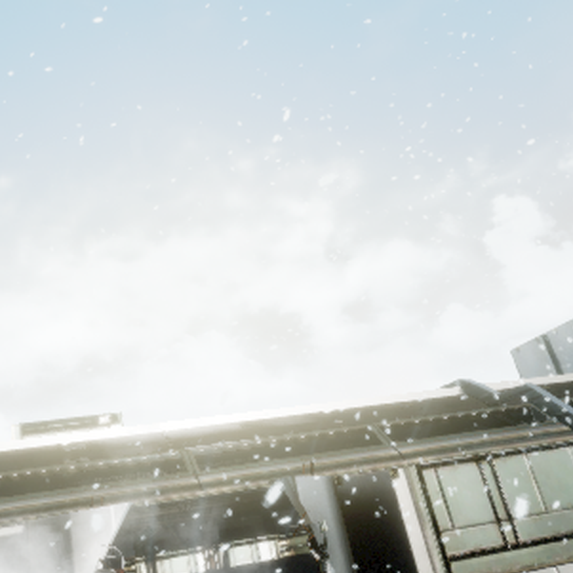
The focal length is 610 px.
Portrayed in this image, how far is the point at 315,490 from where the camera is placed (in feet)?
30.3

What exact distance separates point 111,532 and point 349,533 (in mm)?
3821

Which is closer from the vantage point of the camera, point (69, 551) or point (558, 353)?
point (69, 551)

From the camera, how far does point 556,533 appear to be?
10.8 metres

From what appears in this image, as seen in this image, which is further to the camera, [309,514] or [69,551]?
[309,514]

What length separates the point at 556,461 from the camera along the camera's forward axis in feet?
37.4

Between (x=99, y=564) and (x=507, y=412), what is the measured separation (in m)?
9.10

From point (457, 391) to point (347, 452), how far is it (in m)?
5.18

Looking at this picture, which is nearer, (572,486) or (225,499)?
(572,486)

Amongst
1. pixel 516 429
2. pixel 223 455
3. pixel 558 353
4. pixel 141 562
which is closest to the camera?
pixel 516 429

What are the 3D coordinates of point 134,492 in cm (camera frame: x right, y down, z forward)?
(-243, 328, 910)

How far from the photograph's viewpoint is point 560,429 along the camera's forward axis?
40.6ft

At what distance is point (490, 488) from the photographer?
1072 cm

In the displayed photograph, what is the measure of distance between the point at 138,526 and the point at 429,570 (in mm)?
8249

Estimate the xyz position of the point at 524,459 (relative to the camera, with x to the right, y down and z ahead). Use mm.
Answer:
(3868, 3042, 11181)

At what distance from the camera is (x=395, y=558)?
9.77 m

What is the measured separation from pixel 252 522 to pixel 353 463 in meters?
7.99

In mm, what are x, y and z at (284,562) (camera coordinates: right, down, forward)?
(-215, 7982, 17276)

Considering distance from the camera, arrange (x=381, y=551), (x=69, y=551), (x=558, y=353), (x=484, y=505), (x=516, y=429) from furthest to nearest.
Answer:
(x=558, y=353) > (x=516, y=429) > (x=484, y=505) > (x=381, y=551) > (x=69, y=551)

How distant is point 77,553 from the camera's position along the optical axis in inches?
302

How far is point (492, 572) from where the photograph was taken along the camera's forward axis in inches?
397

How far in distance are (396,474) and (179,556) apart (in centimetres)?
861

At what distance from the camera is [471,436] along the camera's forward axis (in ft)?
38.6
